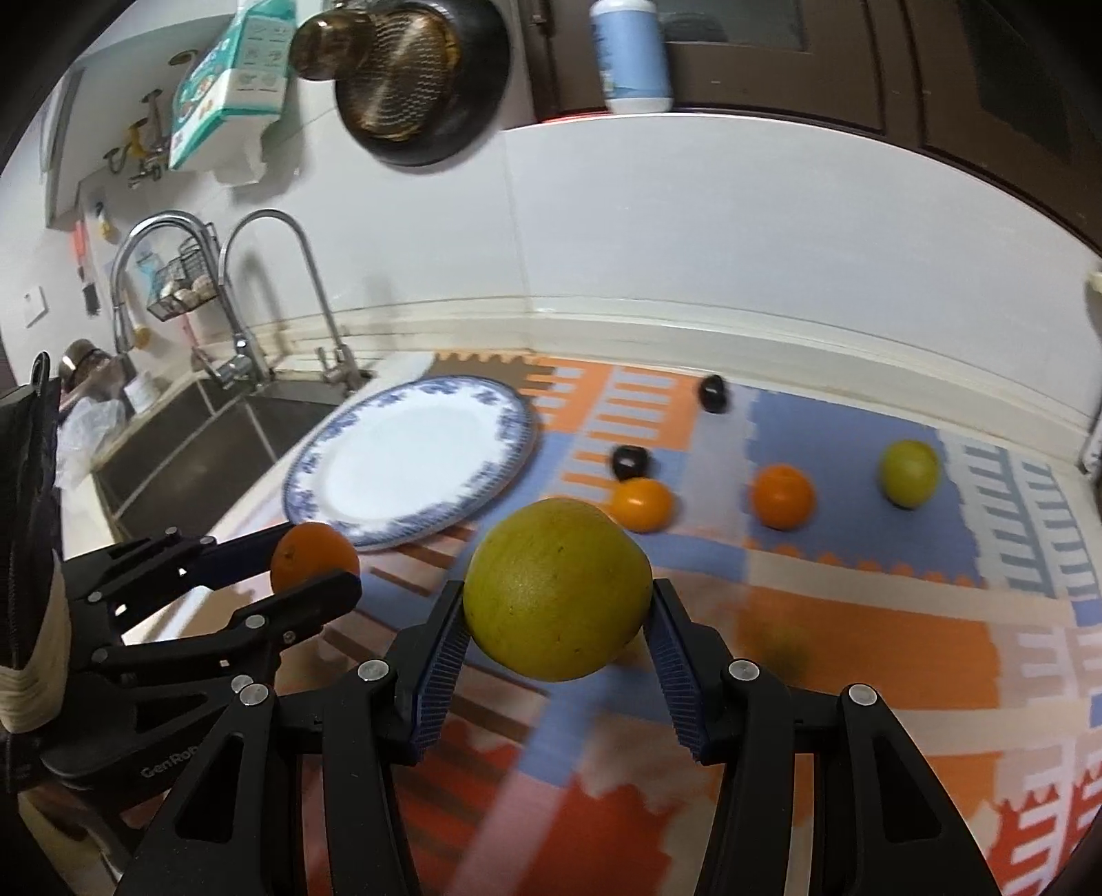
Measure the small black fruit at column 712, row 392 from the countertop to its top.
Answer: 2.4cm
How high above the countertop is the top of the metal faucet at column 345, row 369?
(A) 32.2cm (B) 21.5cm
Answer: B
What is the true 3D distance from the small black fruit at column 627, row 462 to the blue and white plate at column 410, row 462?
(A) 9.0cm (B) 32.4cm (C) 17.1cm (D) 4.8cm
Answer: C
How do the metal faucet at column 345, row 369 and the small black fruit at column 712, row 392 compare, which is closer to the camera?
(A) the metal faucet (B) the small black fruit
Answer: B
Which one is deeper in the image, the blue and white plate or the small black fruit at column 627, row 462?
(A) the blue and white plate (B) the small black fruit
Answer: A
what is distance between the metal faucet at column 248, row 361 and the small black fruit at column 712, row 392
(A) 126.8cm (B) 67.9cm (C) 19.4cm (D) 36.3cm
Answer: B
